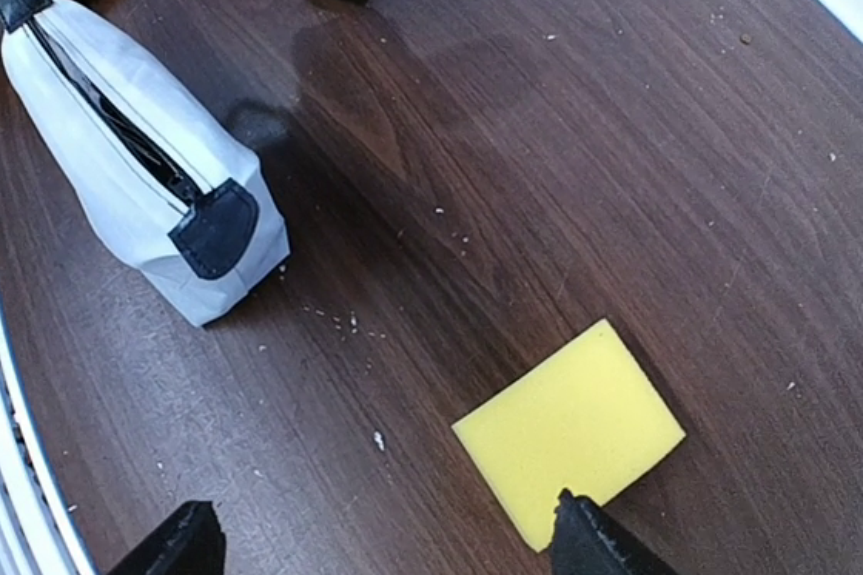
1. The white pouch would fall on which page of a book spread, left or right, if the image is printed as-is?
left
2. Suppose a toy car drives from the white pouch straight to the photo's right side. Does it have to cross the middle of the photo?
yes
